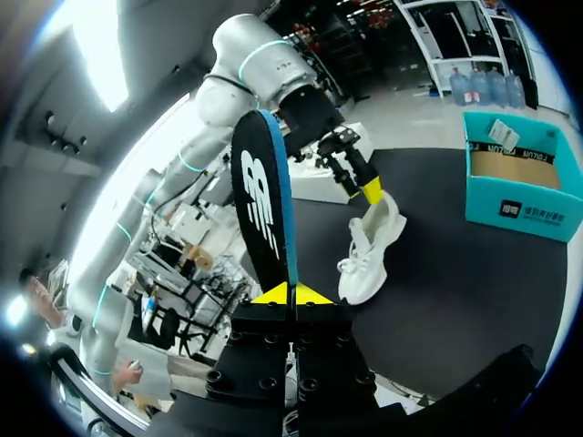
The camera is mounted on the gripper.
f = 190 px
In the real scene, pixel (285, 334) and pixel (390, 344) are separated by 0.39m, point to point.
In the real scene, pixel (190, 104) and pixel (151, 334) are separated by 4.85m, point to point.
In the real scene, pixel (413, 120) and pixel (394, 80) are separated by 1.78m, point to point.
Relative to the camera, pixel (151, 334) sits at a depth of 1.45m.
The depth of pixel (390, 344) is 0.31m.
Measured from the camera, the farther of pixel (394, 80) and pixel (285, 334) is pixel (394, 80).
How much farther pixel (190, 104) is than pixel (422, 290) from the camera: 3.43m.
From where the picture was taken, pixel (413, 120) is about 1.89m away.
